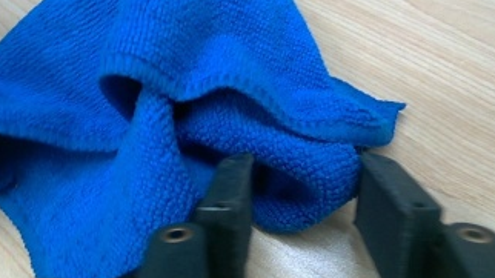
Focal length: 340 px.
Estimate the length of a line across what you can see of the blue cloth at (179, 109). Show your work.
True size ≈ 12.6 cm
Opposite edges: (29, 254), (292, 1)
Apparent size = √((292 − 29)² + (254 − 1)²) = 365 px
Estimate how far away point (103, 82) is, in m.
0.098
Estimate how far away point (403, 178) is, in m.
0.081
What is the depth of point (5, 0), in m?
0.218
